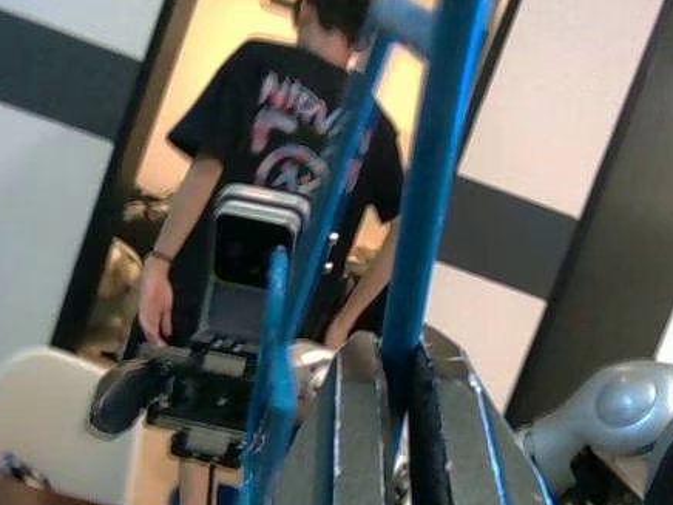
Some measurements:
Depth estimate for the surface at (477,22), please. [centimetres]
Approximately 7.5 centimetres.
